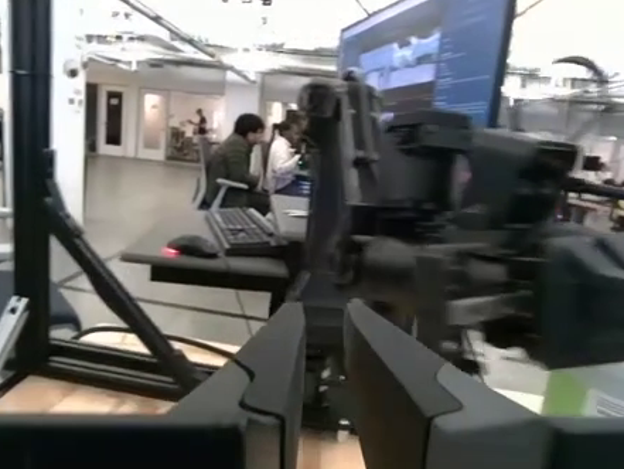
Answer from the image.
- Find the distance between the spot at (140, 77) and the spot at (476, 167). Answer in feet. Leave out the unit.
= 18
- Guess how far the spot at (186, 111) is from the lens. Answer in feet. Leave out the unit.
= 17
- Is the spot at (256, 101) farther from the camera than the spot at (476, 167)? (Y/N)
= Y.
